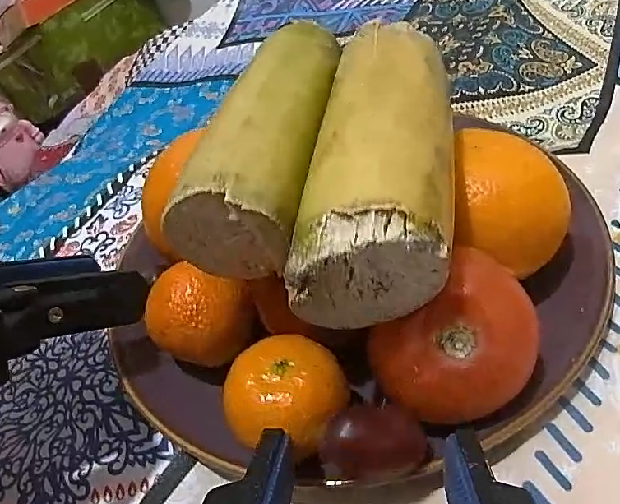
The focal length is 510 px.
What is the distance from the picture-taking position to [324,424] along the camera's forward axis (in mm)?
124

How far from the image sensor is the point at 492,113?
256 millimetres

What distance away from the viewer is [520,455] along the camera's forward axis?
0.415 ft

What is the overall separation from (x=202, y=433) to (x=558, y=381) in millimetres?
106

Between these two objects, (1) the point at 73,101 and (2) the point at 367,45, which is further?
(1) the point at 73,101

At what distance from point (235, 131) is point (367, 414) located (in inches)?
3.06

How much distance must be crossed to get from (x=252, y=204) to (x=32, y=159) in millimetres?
988

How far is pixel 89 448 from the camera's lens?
16.8cm

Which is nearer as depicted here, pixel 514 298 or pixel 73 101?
pixel 514 298

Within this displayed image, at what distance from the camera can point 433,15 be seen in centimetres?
34.8

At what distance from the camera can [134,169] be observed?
0.311 m

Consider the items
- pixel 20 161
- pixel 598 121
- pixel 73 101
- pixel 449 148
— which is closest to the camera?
pixel 449 148

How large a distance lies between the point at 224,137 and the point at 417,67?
0.062 m

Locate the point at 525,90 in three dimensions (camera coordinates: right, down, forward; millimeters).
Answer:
(119, -96, 263)

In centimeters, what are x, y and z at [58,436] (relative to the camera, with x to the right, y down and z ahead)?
(-10.3, 7.0, 17.6)

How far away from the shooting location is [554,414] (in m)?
0.132

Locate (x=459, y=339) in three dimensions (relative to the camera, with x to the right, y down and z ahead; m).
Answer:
(0.036, 0.021, 0.117)

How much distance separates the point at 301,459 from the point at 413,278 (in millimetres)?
58

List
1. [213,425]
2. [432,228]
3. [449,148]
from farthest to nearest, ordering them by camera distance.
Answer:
[213,425] → [449,148] → [432,228]

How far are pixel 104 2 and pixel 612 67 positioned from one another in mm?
1550

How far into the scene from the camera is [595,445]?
0.396ft

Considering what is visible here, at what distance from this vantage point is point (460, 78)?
0.278 meters

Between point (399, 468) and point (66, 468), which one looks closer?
point (399, 468)
